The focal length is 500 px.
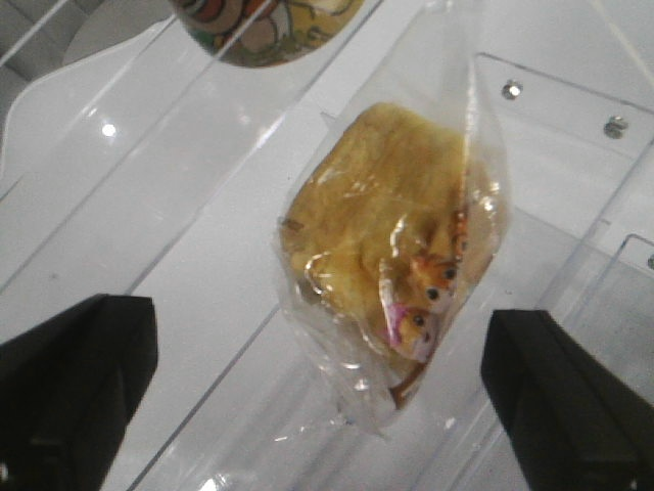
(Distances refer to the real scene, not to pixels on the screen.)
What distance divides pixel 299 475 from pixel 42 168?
385 millimetres

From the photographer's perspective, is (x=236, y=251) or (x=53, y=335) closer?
(x=53, y=335)

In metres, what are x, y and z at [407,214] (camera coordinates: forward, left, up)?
(0.126, -0.020, 0.002)

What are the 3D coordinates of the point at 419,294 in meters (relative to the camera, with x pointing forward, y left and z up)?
(0.118, -0.022, -0.017)

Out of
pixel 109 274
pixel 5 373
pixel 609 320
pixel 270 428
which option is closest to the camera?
pixel 5 373

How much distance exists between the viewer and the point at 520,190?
1.052ft

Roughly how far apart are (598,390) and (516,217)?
24.6 centimetres

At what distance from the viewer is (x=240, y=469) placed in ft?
0.978

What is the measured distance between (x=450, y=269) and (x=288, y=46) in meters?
0.079

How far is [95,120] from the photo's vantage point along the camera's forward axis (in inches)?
19.57

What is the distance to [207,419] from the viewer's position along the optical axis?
31.9cm

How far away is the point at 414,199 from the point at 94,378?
8.2 centimetres

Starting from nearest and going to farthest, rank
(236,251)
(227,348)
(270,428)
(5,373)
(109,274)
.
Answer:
(5,373)
(270,428)
(227,348)
(236,251)
(109,274)

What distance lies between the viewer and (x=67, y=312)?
9.5 centimetres

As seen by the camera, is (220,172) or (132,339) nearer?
(132,339)

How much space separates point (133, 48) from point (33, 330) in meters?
0.515

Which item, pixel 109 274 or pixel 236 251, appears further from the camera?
pixel 109 274

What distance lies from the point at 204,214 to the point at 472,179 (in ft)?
0.975

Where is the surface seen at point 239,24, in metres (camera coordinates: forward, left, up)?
(0.139, 0.024, 0.055)

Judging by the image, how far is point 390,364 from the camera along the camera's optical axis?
0.400 feet

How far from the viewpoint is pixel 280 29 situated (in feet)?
0.466

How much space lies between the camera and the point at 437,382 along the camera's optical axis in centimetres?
28.5

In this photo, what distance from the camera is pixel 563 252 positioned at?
0.967 feet
